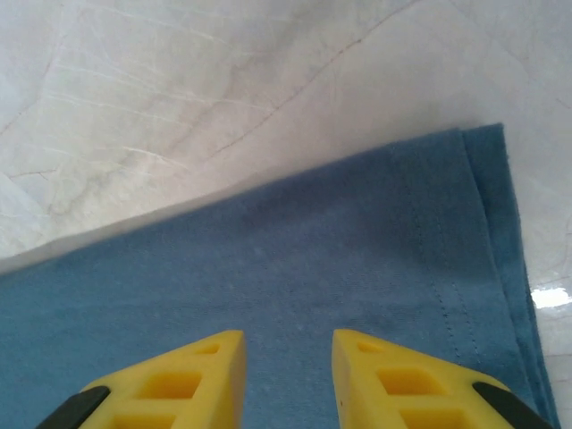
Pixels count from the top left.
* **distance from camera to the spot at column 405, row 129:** 10.3 centimetres
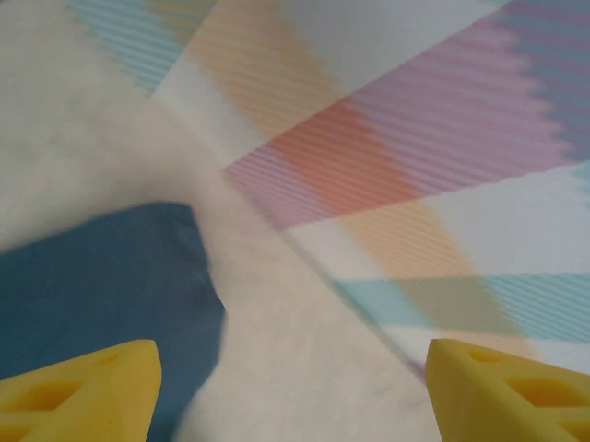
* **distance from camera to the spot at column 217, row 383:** 31.3 centimetres
